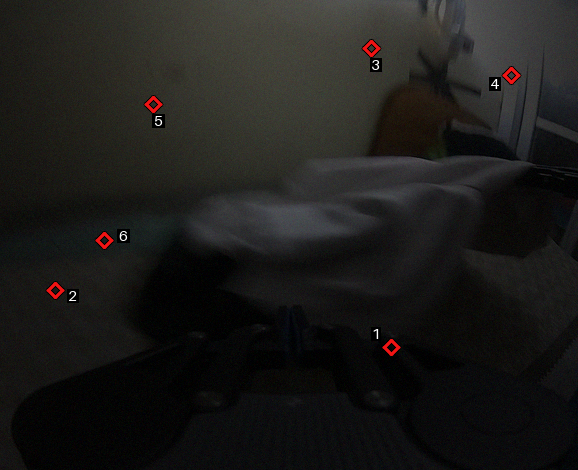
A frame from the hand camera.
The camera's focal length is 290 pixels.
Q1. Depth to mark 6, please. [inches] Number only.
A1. 12.2

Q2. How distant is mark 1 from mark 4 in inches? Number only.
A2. 34.1

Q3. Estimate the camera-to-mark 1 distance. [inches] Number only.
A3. 3.2

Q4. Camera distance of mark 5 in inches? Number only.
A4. 16.3

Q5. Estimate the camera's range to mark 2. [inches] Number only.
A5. 8.4

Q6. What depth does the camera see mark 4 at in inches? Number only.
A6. 20.6

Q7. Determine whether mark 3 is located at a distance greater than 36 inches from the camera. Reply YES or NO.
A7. NO.

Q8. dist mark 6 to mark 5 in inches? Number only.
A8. 9.8

